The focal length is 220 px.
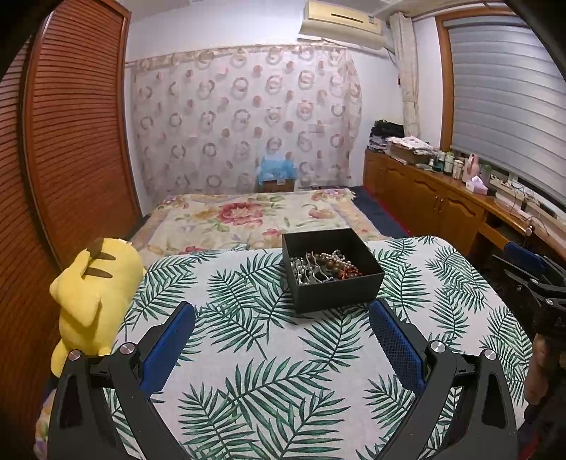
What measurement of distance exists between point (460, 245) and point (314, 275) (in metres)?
1.358

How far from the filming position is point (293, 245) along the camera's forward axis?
374 mm

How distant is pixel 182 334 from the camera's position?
0.091m

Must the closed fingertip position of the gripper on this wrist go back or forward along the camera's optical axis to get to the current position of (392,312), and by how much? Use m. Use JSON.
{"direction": "back", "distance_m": 0.039}

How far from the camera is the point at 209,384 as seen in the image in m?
0.199

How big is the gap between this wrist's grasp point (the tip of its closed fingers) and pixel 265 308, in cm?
18.4

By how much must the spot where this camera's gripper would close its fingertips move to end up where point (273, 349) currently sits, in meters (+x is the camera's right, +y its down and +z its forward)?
(-0.012, 0.099, 0.114)

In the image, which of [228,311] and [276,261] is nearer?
[228,311]

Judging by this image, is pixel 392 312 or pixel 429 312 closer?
pixel 392 312

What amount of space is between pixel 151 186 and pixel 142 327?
2145 millimetres

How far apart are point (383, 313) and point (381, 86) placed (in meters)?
2.566

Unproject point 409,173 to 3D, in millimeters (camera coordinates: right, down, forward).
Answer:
(1048, -559, 1530)

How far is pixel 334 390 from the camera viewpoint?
195 mm

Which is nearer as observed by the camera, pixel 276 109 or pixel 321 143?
pixel 276 109

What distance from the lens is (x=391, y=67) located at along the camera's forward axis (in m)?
1.609

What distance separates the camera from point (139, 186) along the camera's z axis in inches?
72.74

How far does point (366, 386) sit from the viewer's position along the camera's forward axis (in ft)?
0.634

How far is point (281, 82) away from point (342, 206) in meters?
1.373

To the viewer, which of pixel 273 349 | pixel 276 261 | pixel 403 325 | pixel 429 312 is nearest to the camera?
pixel 403 325

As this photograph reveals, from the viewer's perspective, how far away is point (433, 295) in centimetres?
30.0

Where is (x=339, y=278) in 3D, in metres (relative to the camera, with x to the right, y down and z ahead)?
(0.086, 0.057, 0.320)

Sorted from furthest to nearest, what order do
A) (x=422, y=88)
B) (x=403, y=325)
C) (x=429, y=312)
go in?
(x=422, y=88), (x=429, y=312), (x=403, y=325)

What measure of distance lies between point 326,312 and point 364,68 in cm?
245.4

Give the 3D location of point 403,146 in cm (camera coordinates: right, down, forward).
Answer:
(99.1, -78.0, 147.7)

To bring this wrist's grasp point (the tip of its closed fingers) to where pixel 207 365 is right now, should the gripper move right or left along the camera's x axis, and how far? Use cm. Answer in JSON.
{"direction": "left", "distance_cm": 9.0}

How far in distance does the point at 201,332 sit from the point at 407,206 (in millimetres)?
1821

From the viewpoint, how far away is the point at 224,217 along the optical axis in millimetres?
1185
